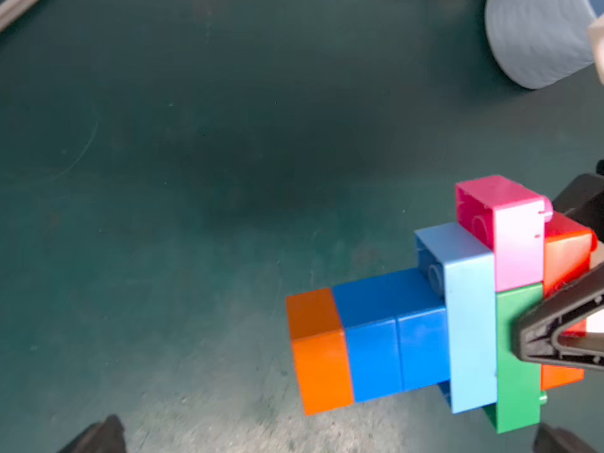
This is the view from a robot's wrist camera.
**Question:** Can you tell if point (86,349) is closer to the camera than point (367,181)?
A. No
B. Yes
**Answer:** B

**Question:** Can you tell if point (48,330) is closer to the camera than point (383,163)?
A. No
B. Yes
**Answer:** B

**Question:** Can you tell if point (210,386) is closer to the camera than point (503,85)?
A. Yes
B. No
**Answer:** A

